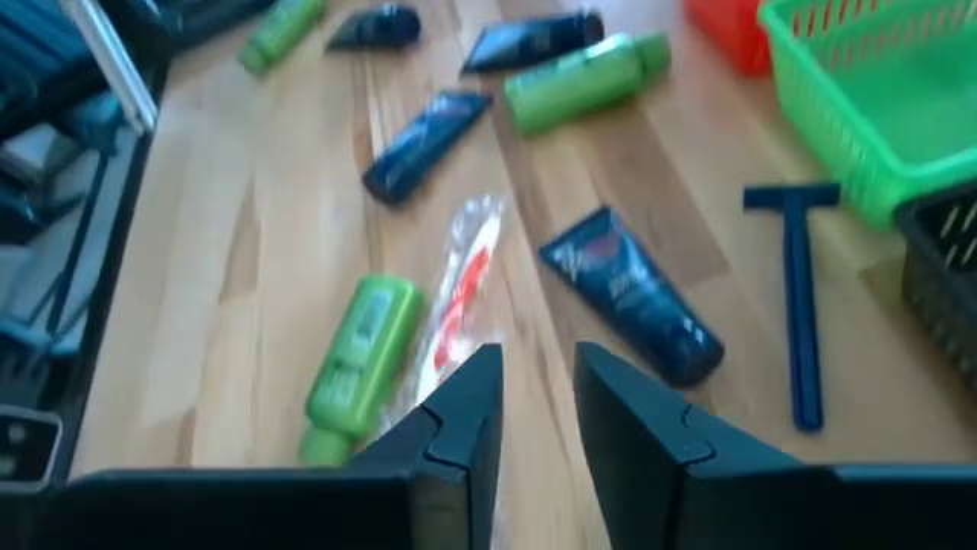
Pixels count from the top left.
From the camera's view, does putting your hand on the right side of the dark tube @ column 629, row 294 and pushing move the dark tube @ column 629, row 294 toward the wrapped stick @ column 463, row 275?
Yes.
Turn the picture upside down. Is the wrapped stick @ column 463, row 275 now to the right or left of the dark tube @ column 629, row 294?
Right.
